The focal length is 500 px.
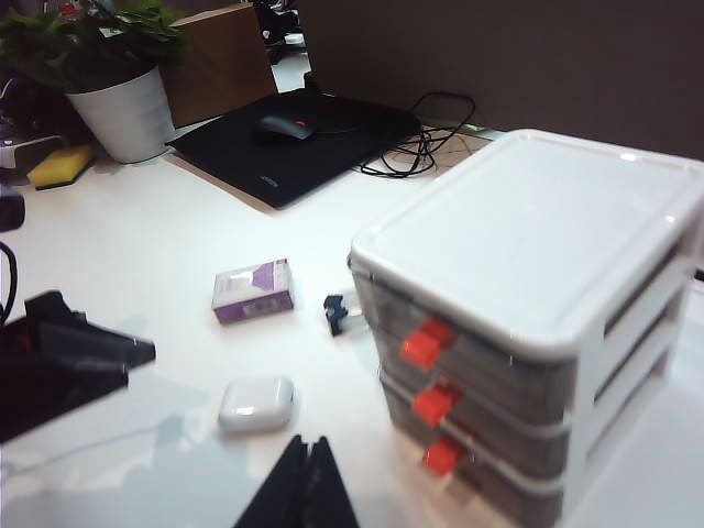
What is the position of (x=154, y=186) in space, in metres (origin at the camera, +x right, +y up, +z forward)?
(-0.321, 0.120, 0.791)

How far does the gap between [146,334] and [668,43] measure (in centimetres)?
56.6

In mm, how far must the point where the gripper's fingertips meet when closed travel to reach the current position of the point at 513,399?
160

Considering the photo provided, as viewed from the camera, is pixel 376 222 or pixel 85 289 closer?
pixel 376 222

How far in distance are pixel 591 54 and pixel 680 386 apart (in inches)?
13.72

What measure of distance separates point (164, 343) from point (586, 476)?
0.376m

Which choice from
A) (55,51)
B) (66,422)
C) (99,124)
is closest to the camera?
(66,422)

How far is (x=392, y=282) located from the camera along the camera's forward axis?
0.851ft

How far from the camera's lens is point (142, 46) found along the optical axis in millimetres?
806

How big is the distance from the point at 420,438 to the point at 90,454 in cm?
25.8

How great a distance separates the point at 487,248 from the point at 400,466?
171 mm

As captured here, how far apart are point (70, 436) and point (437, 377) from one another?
31.6 centimetres

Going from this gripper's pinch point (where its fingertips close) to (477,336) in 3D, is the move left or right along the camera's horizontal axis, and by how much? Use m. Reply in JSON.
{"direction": "right", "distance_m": 0.063}

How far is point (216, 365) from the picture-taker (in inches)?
17.64

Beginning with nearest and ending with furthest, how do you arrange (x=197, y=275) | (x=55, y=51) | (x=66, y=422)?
(x=66, y=422), (x=197, y=275), (x=55, y=51)

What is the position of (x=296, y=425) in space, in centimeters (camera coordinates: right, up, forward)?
(-4.7, -12.4, 38.2)

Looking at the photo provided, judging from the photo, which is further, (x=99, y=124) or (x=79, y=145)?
(x=79, y=145)

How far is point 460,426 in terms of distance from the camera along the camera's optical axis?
29.1 cm

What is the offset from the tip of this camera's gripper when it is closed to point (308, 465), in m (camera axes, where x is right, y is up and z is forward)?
(-0.001, -0.003, 0.003)

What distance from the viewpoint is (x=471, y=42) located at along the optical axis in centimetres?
63.1

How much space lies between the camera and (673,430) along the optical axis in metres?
0.328

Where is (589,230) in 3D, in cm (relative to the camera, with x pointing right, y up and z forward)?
(11.7, 1.6, 25.5)

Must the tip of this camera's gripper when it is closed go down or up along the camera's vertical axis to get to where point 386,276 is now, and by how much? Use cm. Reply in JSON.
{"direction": "up", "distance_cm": 3.0}

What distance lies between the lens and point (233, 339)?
1.551ft

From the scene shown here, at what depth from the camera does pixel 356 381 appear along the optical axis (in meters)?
0.406

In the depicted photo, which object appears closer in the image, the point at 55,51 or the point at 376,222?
the point at 376,222

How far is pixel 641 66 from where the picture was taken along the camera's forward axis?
1.604 feet
